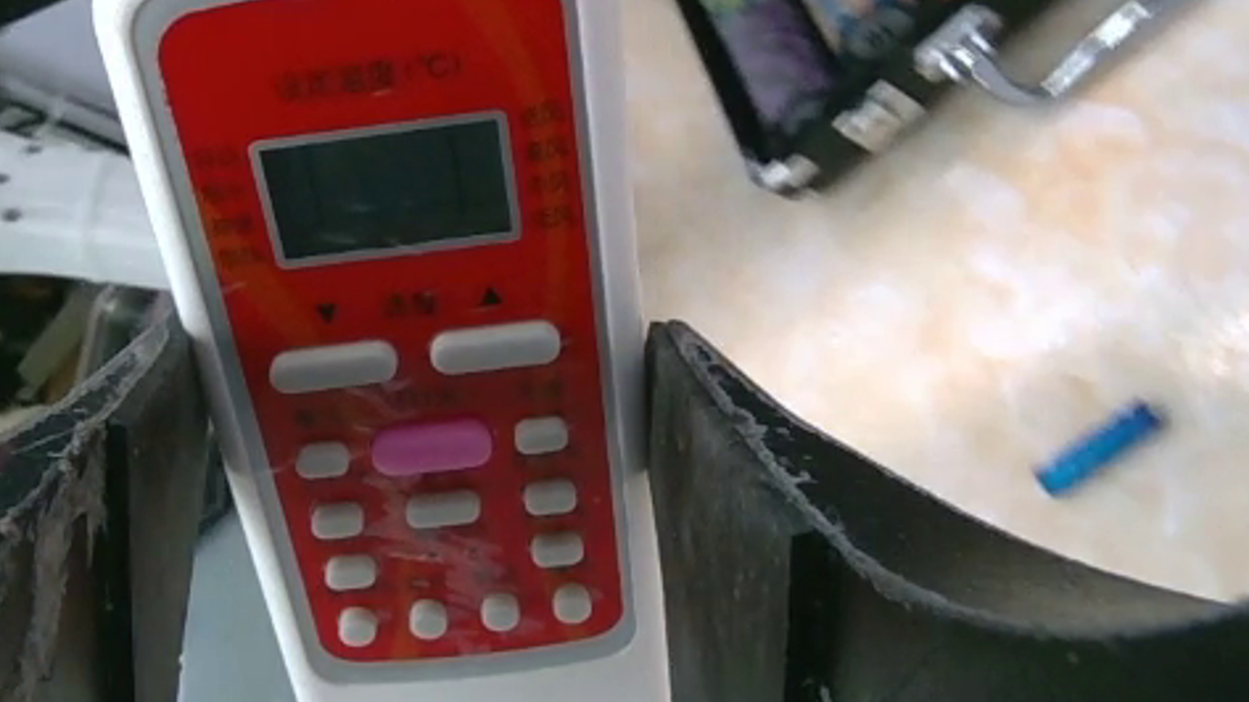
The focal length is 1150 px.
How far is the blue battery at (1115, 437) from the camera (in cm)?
36.9
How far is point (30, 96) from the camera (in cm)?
81.1
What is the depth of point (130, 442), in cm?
10.3
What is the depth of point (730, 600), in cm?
9.8
